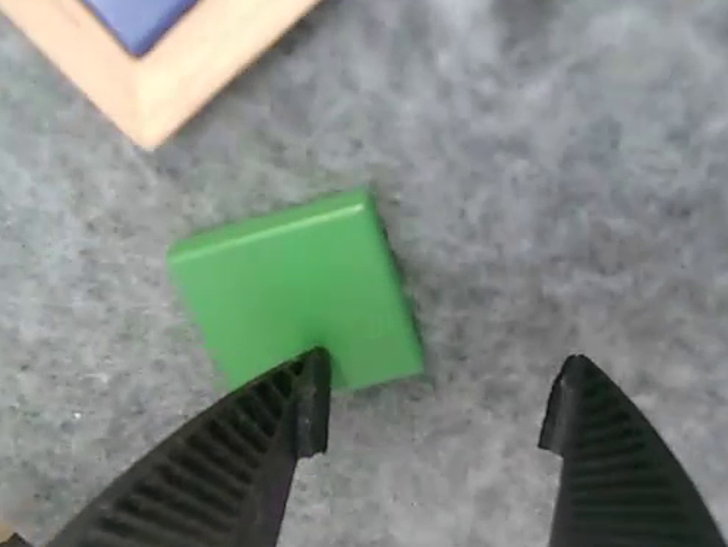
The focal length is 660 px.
Looking through the camera, the spot at pixel <637, 490> is about 0.092 m away.
The camera is separated from the green square located at <295, 289> by 0.116 m.
From the viewpoint of this photo, the spot at pixel <322, 462> is 0.141 m away.
The estimated distance from the green square located at <295, 289> to the spot at pixel <322, 462> is 0.045 m.
The range offset of the spot at pixel <517, 421> beyond the spot at pixel <588, 75> is 0.032 m.
